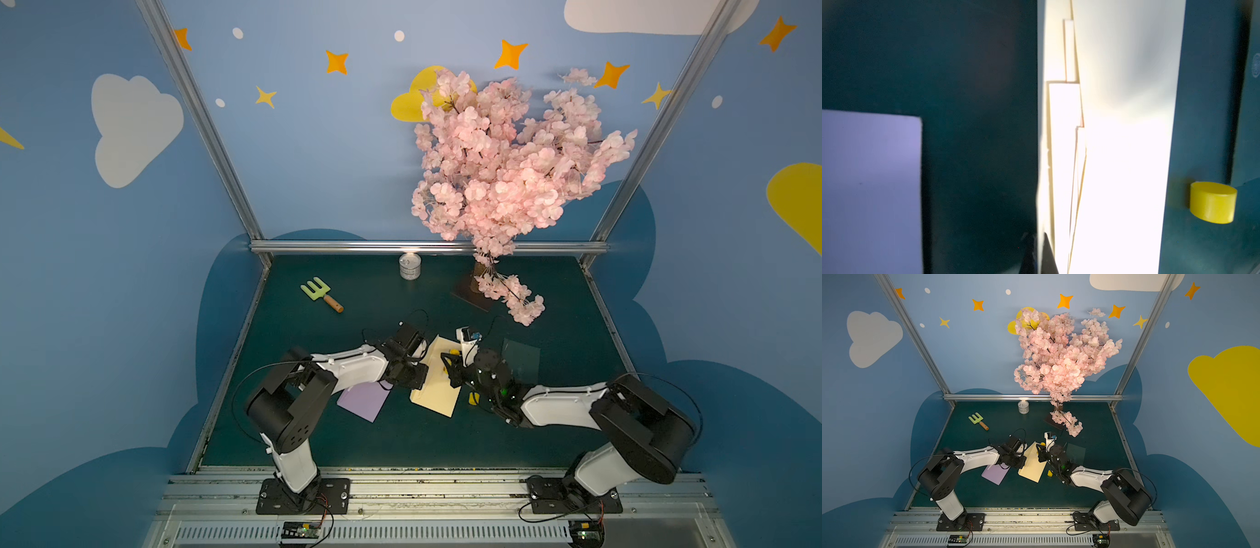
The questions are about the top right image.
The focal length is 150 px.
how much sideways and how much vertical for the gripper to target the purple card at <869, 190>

Left: 78 millimetres, up: 40 millimetres

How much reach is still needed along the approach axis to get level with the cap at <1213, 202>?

28 millimetres

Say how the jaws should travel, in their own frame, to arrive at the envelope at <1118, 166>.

Right: 57 millimetres, up: 27 millimetres, forward: 29 millimetres

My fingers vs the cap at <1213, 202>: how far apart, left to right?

Right: 140 millimetres

